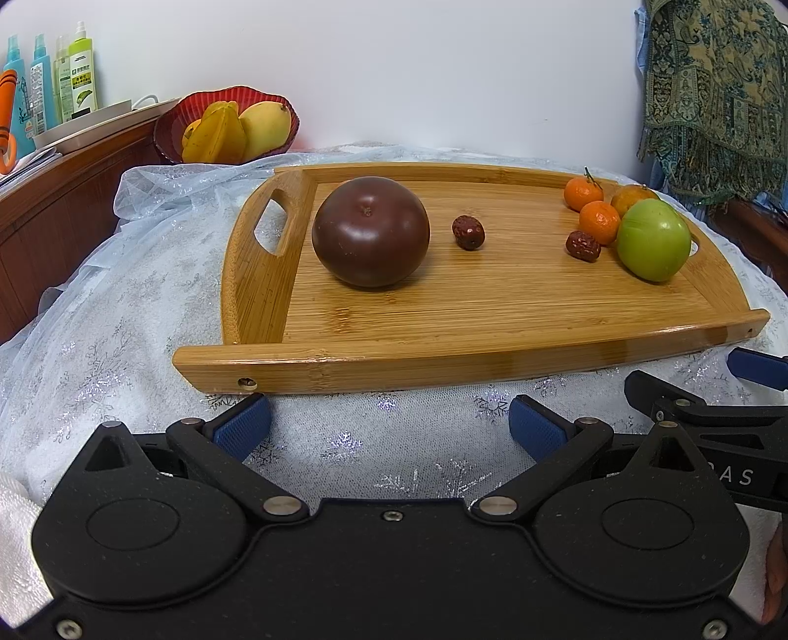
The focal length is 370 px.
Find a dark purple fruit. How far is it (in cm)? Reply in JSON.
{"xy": [371, 232], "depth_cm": 18.0}
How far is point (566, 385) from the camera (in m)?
0.162
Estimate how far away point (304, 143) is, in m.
0.618
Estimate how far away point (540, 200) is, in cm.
32.4
